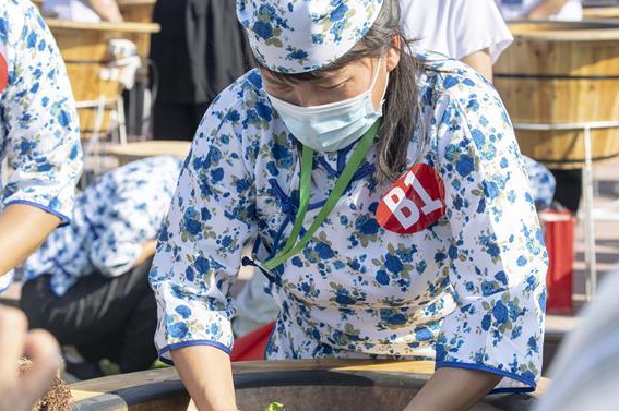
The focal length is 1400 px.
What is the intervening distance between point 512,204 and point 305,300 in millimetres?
461

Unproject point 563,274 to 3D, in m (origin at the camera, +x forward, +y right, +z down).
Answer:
(5.66, 1.03, 0.28)

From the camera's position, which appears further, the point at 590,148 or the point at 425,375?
the point at 590,148

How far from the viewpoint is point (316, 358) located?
2.67m

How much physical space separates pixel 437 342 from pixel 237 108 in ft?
1.80

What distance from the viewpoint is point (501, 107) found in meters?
2.45

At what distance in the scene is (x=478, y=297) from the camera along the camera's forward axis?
7.68ft

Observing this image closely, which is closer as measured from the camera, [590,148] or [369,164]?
[369,164]

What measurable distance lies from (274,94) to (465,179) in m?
0.36

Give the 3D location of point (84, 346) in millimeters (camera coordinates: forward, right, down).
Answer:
(4833, -773, 484)

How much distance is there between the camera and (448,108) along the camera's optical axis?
2.40 meters

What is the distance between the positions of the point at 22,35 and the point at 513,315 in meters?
1.25

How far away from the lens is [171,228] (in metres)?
2.55

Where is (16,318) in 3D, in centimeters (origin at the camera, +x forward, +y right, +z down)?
(127, -26, 10)

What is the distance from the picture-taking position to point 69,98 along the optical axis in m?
3.03

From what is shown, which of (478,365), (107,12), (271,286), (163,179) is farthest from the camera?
(107,12)

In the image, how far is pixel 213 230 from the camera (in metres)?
2.52

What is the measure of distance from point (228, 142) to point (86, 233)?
7.41ft

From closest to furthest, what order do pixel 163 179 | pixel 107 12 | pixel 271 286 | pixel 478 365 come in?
1. pixel 478 365
2. pixel 271 286
3. pixel 163 179
4. pixel 107 12

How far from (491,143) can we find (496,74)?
10.1 ft

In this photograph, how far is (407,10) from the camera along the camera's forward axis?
402 centimetres

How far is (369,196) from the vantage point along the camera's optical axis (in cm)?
246

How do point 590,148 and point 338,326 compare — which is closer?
point 338,326
